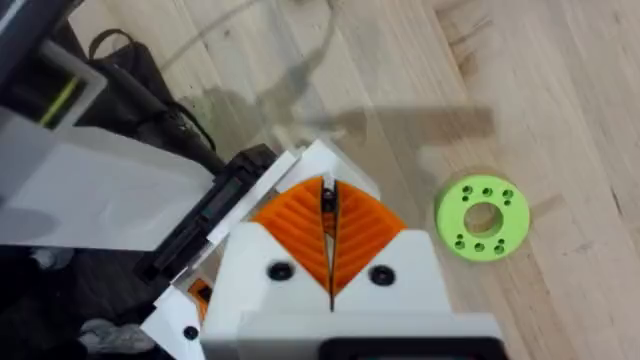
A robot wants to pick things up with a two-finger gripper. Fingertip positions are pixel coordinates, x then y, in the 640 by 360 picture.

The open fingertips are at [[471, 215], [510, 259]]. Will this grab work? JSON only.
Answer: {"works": true}

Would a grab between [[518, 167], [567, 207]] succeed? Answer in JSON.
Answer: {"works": false, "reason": "misses"}

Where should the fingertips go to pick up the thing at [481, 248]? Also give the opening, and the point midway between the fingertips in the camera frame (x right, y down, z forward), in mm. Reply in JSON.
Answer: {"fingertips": [[476, 211], [523, 250]], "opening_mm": 64, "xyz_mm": [184, 59, 383]}

